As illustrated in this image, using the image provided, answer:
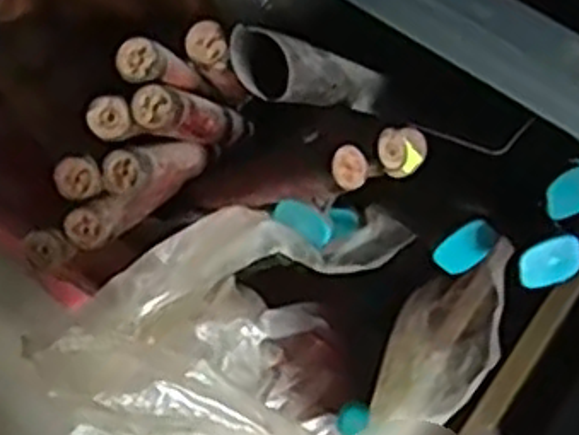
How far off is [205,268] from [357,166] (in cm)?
10.0

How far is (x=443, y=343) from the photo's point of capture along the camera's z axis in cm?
61.1

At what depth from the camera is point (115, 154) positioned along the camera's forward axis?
0.509 metres

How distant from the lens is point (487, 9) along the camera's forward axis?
14.58 inches

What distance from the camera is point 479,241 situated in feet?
1.919

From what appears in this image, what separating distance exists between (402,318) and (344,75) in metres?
0.163

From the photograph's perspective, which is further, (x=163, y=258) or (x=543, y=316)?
(x=543, y=316)

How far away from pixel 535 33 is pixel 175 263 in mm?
236

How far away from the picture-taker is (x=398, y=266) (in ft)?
2.308

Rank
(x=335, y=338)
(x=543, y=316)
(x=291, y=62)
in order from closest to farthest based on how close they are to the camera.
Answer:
(x=291, y=62) < (x=543, y=316) < (x=335, y=338)

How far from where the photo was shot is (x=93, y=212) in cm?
51.9

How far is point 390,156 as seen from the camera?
1.802ft

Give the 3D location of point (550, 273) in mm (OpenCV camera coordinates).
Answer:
(151, 33, 565)

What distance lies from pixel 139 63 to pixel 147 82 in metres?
0.011

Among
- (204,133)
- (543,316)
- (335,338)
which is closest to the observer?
(204,133)

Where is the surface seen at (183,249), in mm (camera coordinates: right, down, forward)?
(-58, 18, 525)

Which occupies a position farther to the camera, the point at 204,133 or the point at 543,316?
the point at 543,316

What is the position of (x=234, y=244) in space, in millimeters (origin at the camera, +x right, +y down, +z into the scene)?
(-30, 15, 537)

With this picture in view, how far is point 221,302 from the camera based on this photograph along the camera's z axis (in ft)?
1.857

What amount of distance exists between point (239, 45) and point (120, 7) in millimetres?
162

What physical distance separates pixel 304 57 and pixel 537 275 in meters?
0.186

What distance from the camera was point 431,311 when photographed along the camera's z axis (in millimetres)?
625

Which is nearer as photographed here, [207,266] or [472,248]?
[207,266]
